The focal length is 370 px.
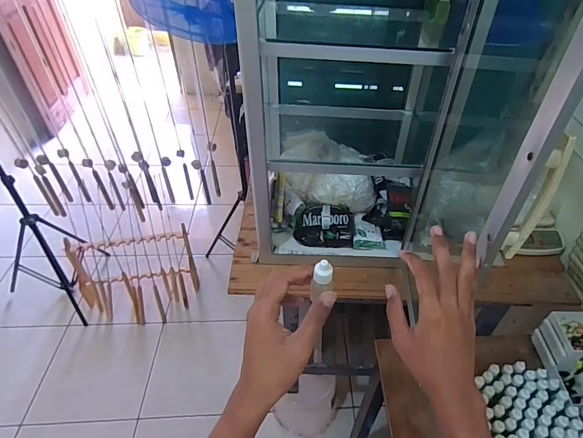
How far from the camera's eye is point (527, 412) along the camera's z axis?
2.029 feet

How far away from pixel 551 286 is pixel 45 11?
4.745 feet

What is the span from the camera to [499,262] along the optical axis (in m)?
0.81

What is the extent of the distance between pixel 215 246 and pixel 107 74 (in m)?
0.89

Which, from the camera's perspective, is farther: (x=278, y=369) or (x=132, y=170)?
(x=132, y=170)

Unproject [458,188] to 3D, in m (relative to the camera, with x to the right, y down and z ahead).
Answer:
(0.375, -0.068, 0.787)

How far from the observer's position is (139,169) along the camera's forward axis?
4.620 ft

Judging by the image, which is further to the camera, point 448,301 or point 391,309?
point 391,309

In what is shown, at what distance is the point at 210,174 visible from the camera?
1452mm

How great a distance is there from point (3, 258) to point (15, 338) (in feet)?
1.33

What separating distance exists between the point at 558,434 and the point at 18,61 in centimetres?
155.0

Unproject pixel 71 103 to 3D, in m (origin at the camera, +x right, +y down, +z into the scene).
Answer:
(-0.665, -0.352, 1.195)

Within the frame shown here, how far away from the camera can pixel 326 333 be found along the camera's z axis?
118.6 centimetres

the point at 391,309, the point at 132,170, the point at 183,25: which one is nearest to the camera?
the point at 391,309

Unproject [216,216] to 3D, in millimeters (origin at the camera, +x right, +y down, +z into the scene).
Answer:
(-346, -11, 1760)

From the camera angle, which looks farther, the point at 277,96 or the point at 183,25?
the point at 277,96

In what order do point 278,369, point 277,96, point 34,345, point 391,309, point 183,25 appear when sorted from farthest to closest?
point 34,345 → point 277,96 → point 183,25 → point 391,309 → point 278,369

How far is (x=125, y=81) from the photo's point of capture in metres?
1.19

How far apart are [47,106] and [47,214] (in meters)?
0.44

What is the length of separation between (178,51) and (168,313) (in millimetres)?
1054

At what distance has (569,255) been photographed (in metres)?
0.80

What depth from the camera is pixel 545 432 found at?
59.7cm

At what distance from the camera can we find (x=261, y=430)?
1272 millimetres
